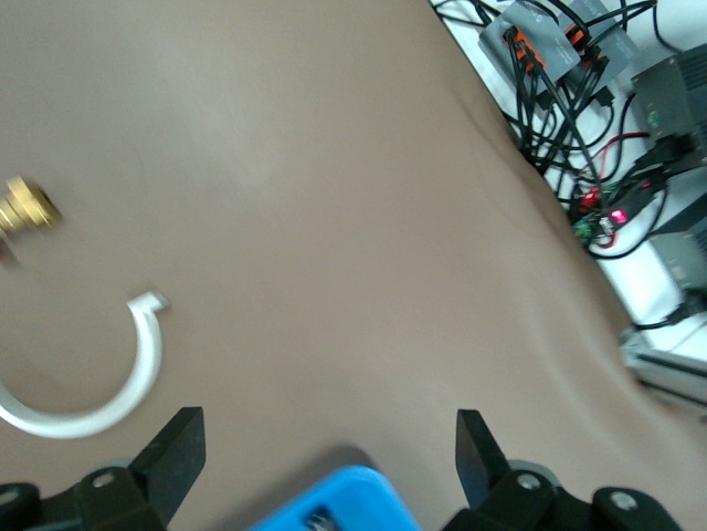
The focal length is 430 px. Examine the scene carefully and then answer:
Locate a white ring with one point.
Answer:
(133, 395)

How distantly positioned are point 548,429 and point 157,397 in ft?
1.421

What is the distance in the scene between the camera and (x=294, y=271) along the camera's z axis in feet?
1.488

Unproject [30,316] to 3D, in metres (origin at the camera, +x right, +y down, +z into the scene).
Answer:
(-0.324, 0.046, 0.421)

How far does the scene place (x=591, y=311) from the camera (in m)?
0.498

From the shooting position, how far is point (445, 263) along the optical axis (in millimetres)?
475

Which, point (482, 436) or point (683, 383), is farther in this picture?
point (683, 383)

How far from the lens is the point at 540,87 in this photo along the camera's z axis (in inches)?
18.82

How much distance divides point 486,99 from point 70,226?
461 millimetres

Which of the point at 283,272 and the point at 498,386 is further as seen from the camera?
the point at 498,386

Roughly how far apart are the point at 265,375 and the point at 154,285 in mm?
147

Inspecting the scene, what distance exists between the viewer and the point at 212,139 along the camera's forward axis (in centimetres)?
44.2

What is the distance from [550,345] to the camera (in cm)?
49.2

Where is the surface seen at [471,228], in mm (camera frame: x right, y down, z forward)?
(127, -47, 478)

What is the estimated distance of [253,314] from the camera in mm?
448

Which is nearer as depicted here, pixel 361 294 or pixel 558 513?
pixel 558 513

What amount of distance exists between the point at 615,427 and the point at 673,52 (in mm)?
454

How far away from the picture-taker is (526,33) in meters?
0.462
